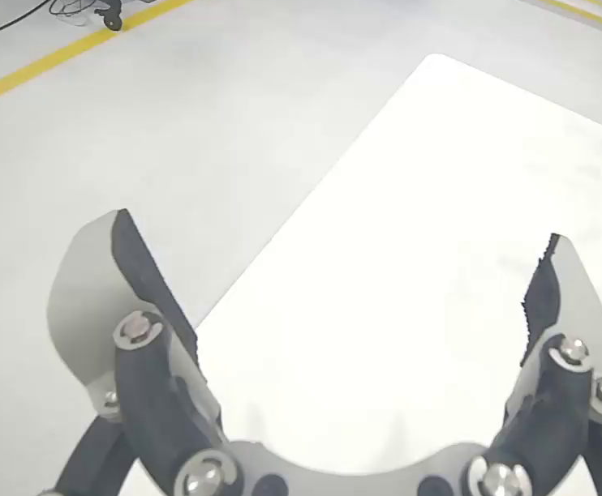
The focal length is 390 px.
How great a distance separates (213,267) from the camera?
3.703 feet

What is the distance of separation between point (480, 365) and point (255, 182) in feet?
3.44

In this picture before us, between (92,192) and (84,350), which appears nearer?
(84,350)

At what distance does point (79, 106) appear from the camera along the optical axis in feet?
4.86

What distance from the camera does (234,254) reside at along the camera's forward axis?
1150 mm

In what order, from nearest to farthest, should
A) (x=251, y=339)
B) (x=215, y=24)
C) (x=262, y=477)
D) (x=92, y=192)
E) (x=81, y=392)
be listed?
(x=262, y=477)
(x=251, y=339)
(x=81, y=392)
(x=92, y=192)
(x=215, y=24)

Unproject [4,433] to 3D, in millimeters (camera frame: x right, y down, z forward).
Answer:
(-628, 392, 892)

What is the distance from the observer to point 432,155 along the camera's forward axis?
519mm

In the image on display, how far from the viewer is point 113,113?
4.826 feet

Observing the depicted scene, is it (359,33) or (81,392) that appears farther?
(359,33)

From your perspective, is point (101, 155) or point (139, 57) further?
point (139, 57)

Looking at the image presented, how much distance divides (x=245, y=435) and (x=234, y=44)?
5.951 ft

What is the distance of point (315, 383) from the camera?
0.35 m

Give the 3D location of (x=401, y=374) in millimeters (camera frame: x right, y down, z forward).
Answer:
(92, 117, 356)

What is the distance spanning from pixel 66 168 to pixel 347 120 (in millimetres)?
980

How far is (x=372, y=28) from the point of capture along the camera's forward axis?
1.91 m

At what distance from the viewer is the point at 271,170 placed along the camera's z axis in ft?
4.38

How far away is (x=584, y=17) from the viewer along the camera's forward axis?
2194 mm

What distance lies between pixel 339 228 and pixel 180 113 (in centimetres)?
124.7

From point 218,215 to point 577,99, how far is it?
1.76 m

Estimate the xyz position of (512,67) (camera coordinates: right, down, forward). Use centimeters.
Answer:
(107.3, -92.3, 178.5)

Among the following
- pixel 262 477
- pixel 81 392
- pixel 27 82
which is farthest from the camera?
pixel 27 82

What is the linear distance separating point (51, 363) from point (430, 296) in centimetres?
93.9
